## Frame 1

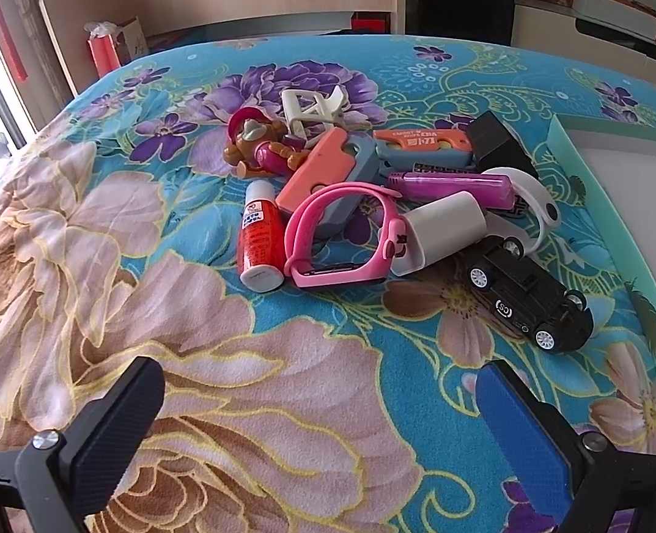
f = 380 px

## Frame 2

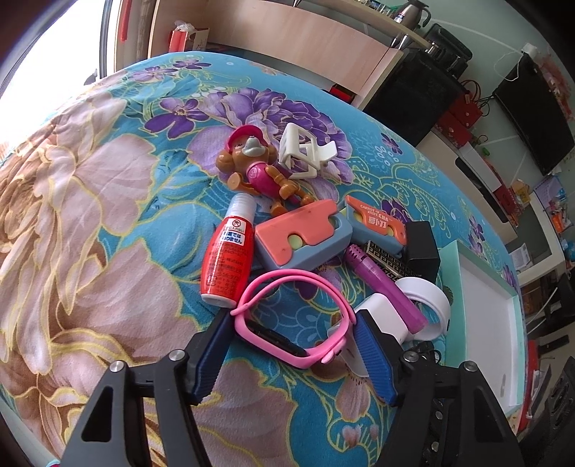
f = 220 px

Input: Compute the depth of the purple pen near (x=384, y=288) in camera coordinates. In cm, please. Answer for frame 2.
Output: 14.2 cm
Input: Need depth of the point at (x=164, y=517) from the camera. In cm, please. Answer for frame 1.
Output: 12.4 cm
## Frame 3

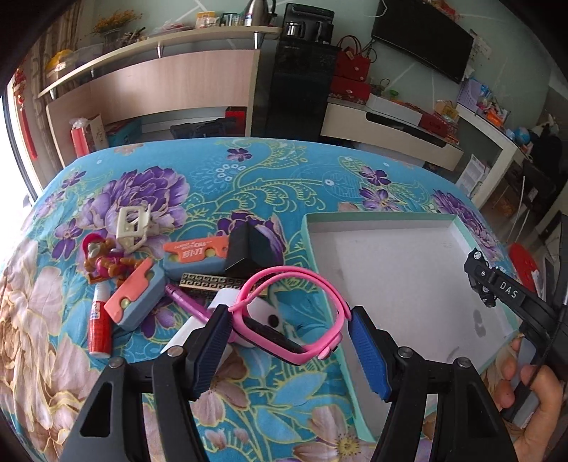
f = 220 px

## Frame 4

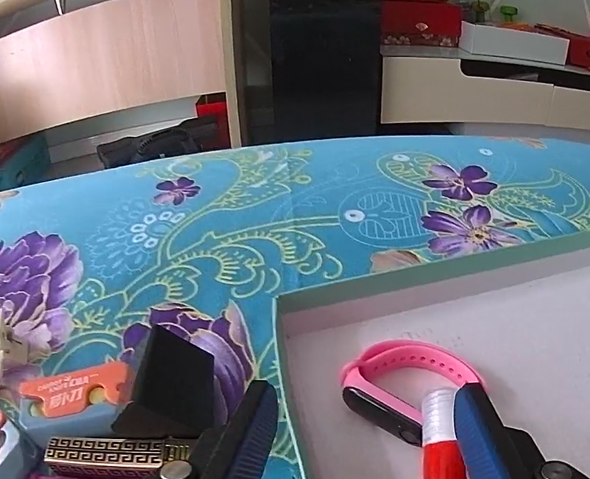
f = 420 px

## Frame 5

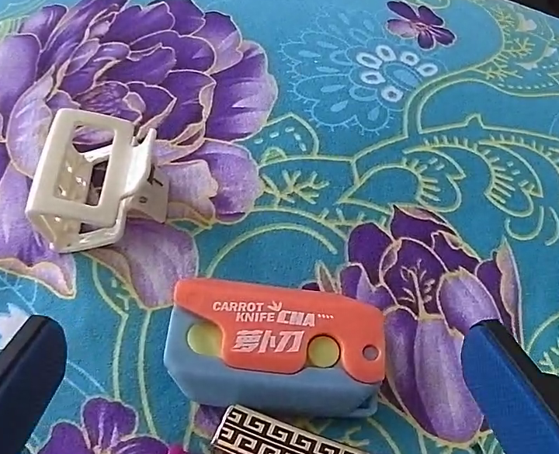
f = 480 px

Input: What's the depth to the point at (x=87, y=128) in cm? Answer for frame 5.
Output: 19.3 cm
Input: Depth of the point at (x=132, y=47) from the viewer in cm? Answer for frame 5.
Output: 24.2 cm
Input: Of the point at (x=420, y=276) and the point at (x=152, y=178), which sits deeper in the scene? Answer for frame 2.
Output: the point at (x=420, y=276)
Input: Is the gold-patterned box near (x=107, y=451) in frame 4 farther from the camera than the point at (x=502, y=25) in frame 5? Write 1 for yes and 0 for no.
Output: 0
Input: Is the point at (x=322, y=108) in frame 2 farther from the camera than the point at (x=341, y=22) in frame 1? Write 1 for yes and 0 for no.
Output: 0
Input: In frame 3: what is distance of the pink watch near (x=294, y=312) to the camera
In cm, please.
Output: 19.7 cm
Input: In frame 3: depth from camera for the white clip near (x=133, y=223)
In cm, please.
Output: 20.5 cm
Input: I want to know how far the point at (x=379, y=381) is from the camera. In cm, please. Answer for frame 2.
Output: 7.4 cm
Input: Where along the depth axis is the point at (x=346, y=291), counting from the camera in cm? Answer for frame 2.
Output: 15.8 cm
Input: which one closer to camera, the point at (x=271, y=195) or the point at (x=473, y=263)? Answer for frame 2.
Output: the point at (x=271, y=195)
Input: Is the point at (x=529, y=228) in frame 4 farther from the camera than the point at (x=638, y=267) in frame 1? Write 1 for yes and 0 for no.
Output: 1
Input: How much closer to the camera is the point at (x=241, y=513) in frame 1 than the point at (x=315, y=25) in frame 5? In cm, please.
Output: 13.0 cm
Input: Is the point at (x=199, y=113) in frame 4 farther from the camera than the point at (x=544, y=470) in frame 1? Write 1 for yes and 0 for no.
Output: 1
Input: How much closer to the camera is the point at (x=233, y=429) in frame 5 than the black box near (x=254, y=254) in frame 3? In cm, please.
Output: 5.6 cm
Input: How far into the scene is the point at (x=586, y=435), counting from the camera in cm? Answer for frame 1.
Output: 6.6 cm
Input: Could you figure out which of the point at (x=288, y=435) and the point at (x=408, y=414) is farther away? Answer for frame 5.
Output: the point at (x=408, y=414)
